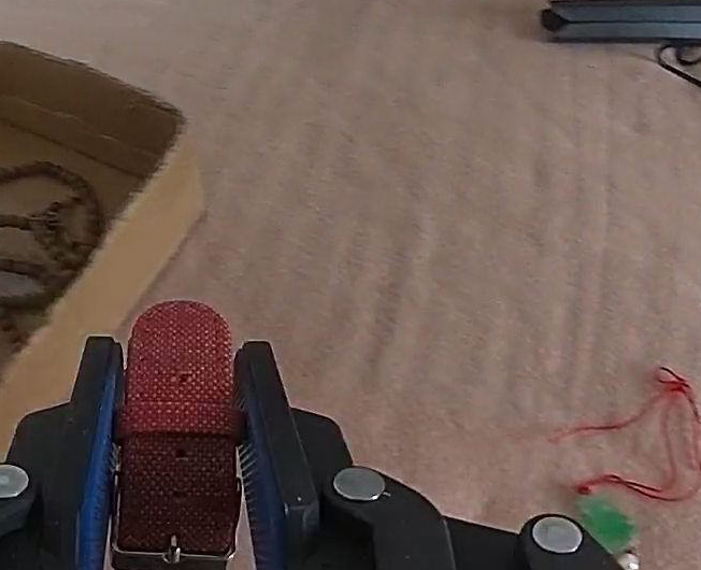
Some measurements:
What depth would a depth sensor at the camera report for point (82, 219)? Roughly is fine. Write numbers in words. Twelve inches
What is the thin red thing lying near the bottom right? It is a thin red string or cord with a knot in it.
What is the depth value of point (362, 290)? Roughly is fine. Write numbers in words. Twelve inches
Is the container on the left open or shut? It is open at the top.
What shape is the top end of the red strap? Rounded
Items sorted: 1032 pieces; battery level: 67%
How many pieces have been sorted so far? So far, 1032 pieces have been sorted.
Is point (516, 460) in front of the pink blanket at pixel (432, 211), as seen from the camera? Yes
